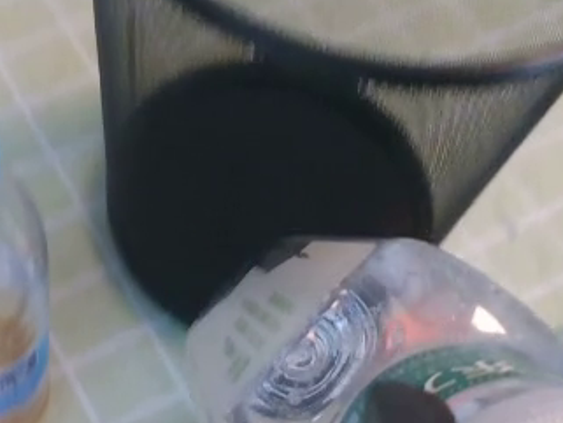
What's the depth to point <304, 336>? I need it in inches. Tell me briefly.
It's 7.1 inches away.
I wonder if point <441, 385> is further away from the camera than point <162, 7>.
Nope
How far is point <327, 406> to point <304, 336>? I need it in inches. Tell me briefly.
That's roughly 0.6 inches.
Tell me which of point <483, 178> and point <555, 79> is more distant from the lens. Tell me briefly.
point <483, 178>
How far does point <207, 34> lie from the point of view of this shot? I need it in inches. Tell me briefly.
The depth is 13.4 inches.
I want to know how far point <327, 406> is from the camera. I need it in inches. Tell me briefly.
6.7 inches.
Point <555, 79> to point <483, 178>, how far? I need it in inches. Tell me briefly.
Just about 2.9 inches.
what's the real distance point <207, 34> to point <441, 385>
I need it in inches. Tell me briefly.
About 8.5 inches.
